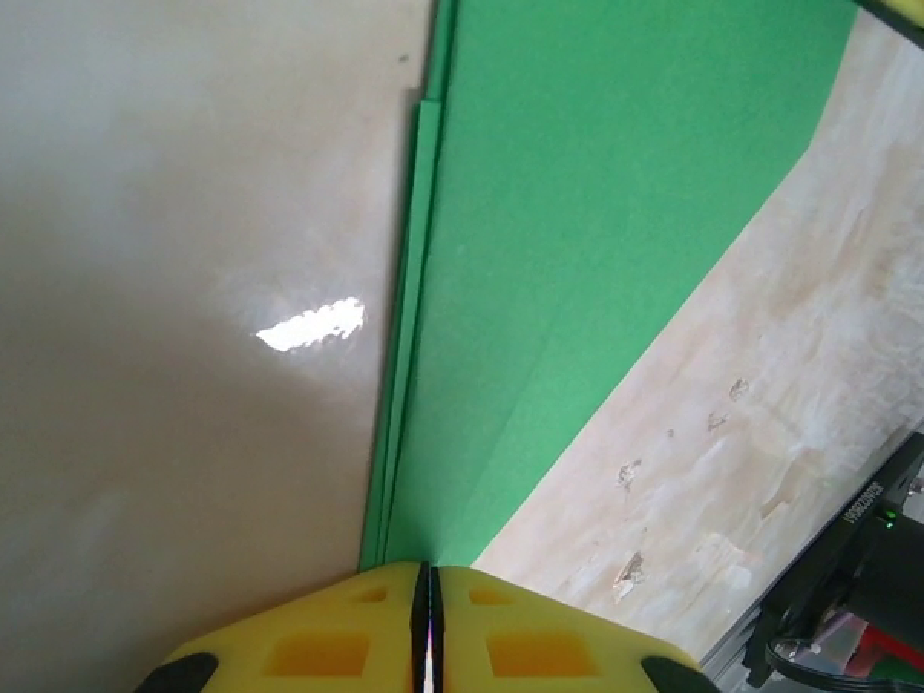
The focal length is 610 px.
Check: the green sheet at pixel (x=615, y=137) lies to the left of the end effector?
no
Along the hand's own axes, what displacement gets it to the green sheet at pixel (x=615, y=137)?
1.0 inches right, 2.5 inches up, 0.9 inches forward
